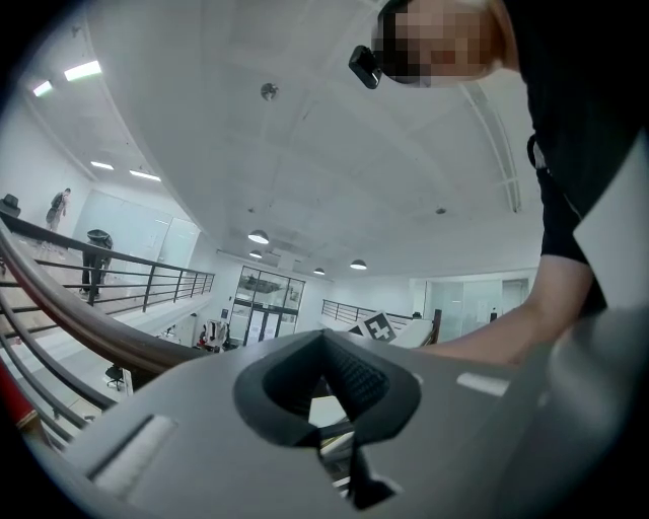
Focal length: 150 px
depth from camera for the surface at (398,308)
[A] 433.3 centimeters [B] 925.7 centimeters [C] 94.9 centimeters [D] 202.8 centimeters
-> A
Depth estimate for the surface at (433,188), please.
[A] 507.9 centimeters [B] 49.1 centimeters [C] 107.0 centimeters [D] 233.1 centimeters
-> D
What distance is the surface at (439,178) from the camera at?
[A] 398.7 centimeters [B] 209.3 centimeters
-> B
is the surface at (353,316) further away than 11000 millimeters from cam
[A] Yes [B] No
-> B
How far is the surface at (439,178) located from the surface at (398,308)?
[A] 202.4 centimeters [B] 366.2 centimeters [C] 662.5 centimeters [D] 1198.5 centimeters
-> B
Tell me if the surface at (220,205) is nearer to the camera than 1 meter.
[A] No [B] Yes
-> A
